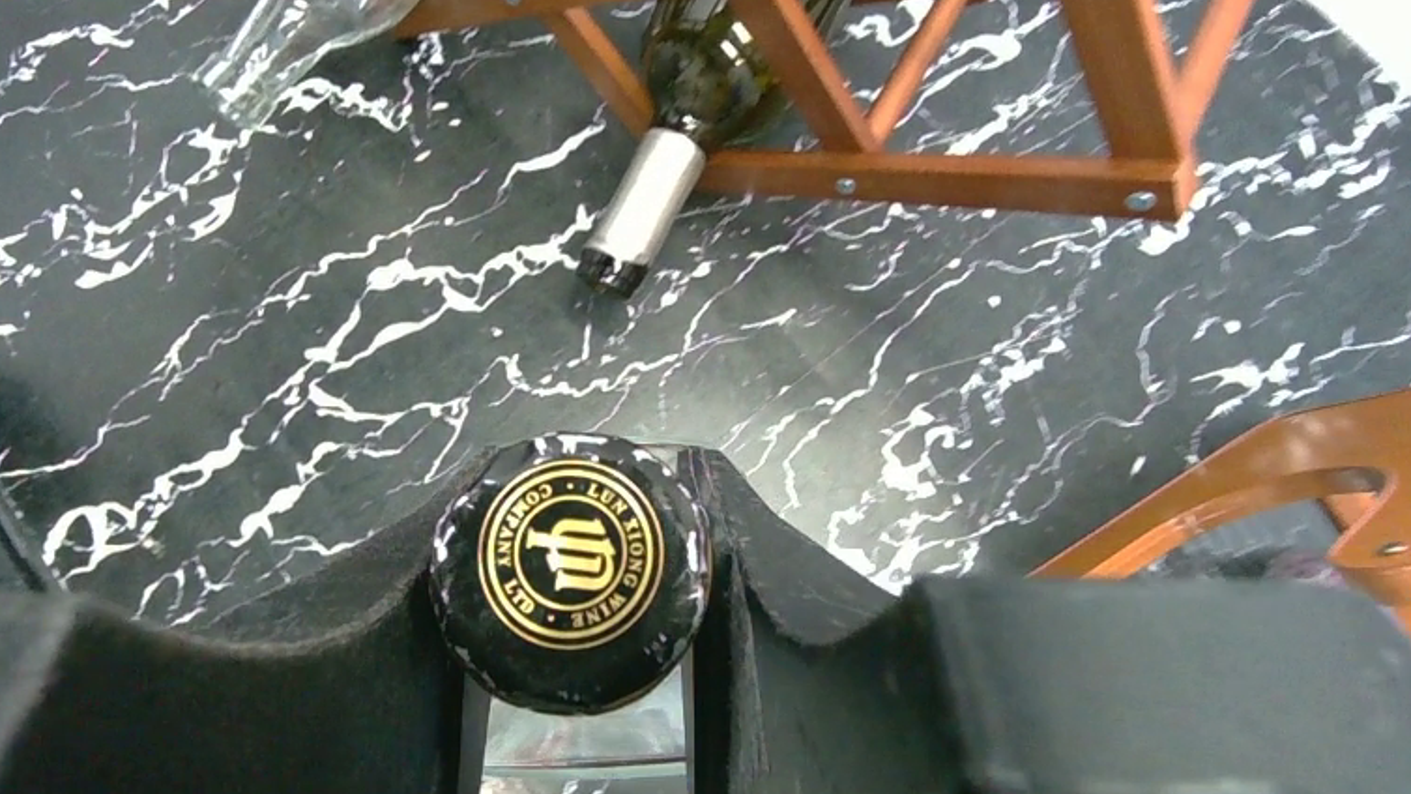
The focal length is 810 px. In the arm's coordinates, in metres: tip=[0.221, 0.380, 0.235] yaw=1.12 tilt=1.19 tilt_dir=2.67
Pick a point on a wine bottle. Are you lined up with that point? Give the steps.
Wine bottle: at (573, 572)
Spot straight below the gripper: (593, 564)
Offset right in the image: about -0.004 m
Offset up in the image: about -0.023 m
Image right, in the arm's axes = (cos(yaw), sin(yaw)) = (cos(1.12), sin(1.12)) = (0.436, 0.900)
Image up, in the arm's axes = (-sin(yaw), cos(yaw)) = (-0.900, 0.436)
Move = offset right * image right + offset up * image up = -0.004 * (0.436, 0.900) + (-0.023) * (-0.900, 0.436) = (0.019, -0.014) m
Goal = tip + move = (0.221, 0.380) + (0.019, -0.014) = (0.240, 0.366) m
Length of the move = sqrt(0.019^2 + (-0.014)^2) = 0.024 m
Lined up (within 0.02 m)? 0.024 >= 0.02, so no
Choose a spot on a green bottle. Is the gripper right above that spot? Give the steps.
Green bottle: at (642, 205)
Spot straight below the gripper: (593, 564)
Offset right in the image: about 0.018 m
Offset up in the image: about 0.138 m
Image right, in the arm's axes = (cos(yaw), sin(yaw)) = (cos(1.12), sin(1.12)) = (0.436, 0.900)
Image up, in the arm's axes = (-sin(yaw), cos(yaw)) = (-0.900, 0.436)
Move = offset right * image right + offset up * image up = 0.018 * (0.436, 0.900) + 0.138 * (-0.900, 0.436) = (-0.116, 0.076) m
Goal = tip + move = (0.221, 0.380) + (-0.116, 0.076) = (0.105, 0.456) m
Length of the move = sqrt((-0.116)^2 + 0.076^2) = 0.139 m
Lined up (within 0.02 m)? 0.139 >= 0.02, so no
